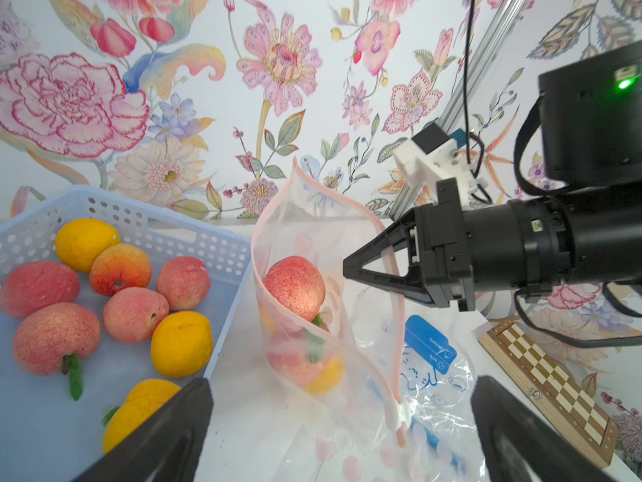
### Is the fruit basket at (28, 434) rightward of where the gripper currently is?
No

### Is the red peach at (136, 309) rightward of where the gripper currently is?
No

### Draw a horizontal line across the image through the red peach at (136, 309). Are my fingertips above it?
No.

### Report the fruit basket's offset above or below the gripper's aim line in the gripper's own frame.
That's 6.4 inches down, gripper frame.

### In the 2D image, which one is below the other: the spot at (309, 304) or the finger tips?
The finger tips appear below the spot at (309, 304) in the 2D image.

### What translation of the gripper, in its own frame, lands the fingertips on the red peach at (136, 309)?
Shift 8.9 inches left, 4.4 inches down and 6.8 inches forward.

